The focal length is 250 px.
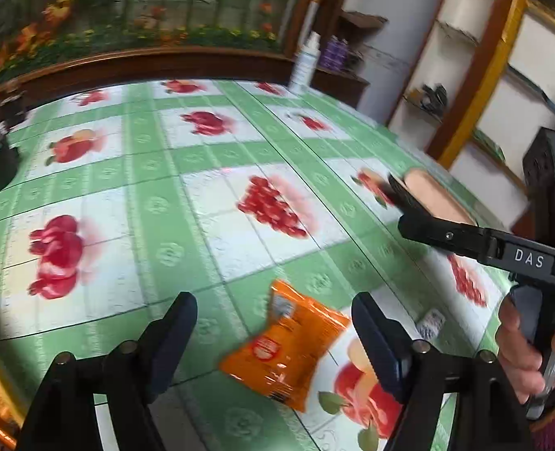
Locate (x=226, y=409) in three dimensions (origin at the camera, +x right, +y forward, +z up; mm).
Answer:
(-31, 120, -112)

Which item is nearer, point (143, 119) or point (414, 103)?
point (143, 119)

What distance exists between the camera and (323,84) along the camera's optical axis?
130.7 centimetres

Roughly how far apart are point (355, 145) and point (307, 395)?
42.3 centimetres

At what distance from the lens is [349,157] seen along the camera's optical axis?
0.388 metres

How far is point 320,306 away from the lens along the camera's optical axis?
185 mm

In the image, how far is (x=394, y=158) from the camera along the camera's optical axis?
0.425 meters

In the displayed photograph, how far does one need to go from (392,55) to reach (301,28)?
622 mm

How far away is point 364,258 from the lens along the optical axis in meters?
0.241

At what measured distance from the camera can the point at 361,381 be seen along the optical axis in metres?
0.152

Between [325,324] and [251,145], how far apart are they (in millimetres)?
257

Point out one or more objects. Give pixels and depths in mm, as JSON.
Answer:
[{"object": "orange snack packet", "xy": [285, 351], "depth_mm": 154}, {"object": "worktop", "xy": [179, 207], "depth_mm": 223}]

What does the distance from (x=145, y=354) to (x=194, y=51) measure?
4.148ft

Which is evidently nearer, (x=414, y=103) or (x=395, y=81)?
(x=414, y=103)

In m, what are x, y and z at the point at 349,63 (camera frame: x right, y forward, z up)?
(0.486, 1.373, 1.088)

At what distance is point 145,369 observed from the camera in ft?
0.214

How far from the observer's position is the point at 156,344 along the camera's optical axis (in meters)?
0.077

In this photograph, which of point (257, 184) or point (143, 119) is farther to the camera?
point (143, 119)
